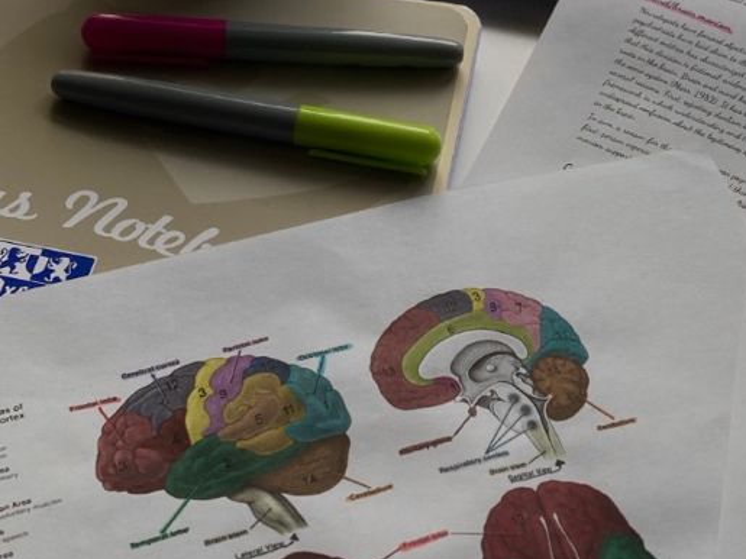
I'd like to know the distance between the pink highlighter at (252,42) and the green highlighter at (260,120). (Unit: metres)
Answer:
Approx. 0.033 metres
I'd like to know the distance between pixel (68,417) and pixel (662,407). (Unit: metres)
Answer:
Approx. 0.183 metres
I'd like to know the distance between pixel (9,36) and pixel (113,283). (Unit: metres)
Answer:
Approx. 0.110 metres
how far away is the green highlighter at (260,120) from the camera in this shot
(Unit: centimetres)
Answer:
Approx. 77.5 centimetres
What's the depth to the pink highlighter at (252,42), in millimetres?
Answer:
Approx. 794 millimetres
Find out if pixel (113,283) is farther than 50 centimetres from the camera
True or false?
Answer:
True
